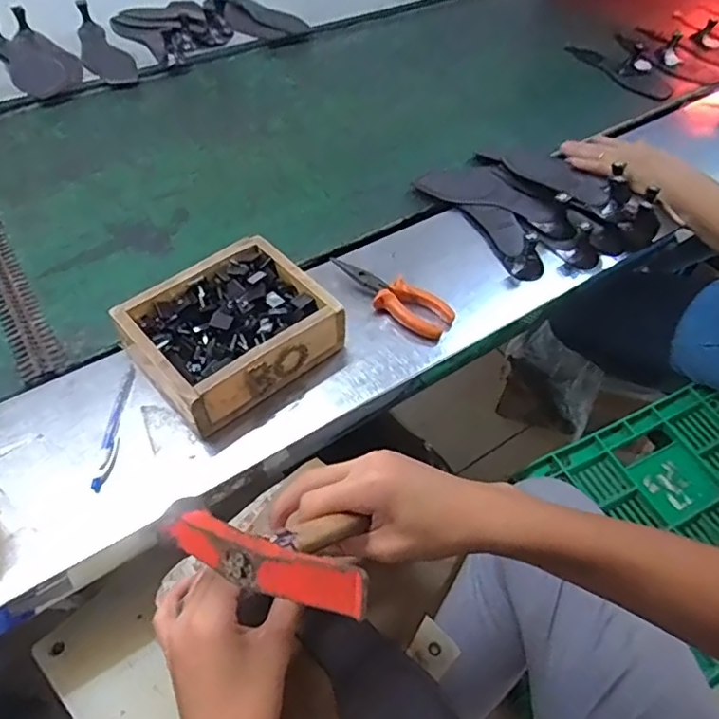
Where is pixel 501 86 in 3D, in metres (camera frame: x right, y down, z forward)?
(0.260, -0.500, 1.060)

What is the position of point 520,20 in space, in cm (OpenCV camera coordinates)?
(31.3, -66.1, 112.7)

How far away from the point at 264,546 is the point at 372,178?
2.098ft

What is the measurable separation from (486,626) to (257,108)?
0.84 metres

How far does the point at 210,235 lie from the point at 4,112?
463 millimetres

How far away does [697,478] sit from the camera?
78.0 cm

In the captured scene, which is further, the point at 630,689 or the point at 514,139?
the point at 514,139

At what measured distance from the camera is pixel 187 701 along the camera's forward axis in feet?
1.10

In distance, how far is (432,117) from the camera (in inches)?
37.87

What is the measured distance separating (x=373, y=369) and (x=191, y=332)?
18.8 cm

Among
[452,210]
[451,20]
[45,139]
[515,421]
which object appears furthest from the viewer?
[515,421]

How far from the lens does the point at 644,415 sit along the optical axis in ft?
2.72

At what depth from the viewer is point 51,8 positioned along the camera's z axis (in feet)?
5.26

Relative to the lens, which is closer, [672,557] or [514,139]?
[672,557]

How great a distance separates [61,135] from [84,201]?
179mm

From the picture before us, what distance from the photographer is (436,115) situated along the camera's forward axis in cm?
96.9

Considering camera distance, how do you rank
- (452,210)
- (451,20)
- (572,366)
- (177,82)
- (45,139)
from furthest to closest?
(572,366) → (451,20) → (177,82) → (45,139) → (452,210)

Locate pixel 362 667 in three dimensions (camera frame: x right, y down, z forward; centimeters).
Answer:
(0.2, 21.4, 40.1)

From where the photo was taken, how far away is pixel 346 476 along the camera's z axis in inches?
14.66

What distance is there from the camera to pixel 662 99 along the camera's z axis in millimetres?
984

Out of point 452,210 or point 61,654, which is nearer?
point 61,654

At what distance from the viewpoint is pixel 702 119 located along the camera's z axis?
3.017 ft

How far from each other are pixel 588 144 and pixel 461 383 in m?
0.76
